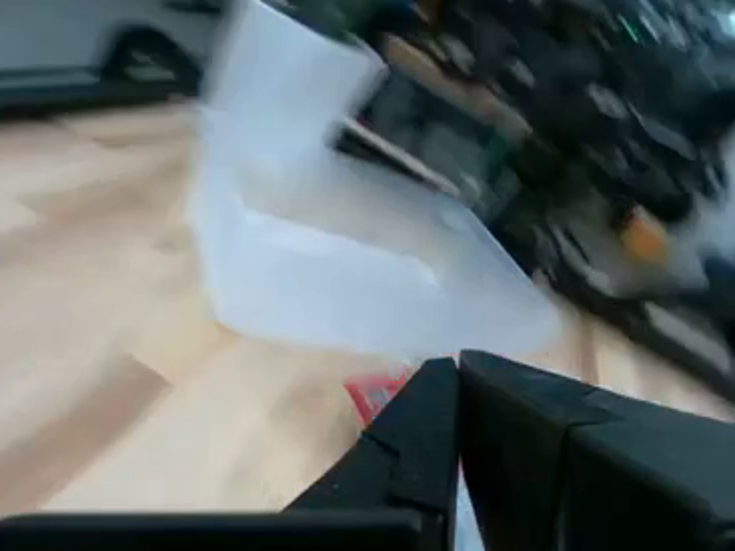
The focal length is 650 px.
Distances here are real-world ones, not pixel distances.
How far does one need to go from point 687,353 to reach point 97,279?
2.171ft

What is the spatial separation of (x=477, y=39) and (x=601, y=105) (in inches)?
5.17

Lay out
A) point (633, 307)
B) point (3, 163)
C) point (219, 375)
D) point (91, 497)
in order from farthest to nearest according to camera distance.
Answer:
point (633, 307)
point (3, 163)
point (219, 375)
point (91, 497)

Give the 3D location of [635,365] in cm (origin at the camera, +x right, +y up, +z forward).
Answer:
(29.1, -9.8, 69.1)

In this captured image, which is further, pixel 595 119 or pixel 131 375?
pixel 595 119

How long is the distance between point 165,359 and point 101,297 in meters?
0.052

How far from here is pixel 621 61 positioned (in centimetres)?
53.9

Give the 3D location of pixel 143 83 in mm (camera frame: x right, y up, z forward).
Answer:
(-201, 173, 587)

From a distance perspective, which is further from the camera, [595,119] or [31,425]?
[595,119]

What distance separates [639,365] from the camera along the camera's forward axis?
27.35 inches

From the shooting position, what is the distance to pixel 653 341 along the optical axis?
75.0cm

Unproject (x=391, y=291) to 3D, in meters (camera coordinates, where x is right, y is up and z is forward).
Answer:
(0.016, -0.010, 0.421)

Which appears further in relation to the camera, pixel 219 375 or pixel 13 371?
pixel 219 375

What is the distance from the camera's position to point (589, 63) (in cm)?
52.9

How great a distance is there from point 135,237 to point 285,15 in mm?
248

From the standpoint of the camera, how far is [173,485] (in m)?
0.275

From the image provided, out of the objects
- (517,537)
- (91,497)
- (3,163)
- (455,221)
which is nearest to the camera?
(517,537)

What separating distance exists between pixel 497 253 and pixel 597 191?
23.9cm

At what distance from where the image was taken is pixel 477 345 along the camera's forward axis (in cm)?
47.3

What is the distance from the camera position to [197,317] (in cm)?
37.7

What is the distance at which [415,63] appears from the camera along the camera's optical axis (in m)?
1.831

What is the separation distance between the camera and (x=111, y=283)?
36.5 cm

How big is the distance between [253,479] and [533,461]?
25.7 centimetres
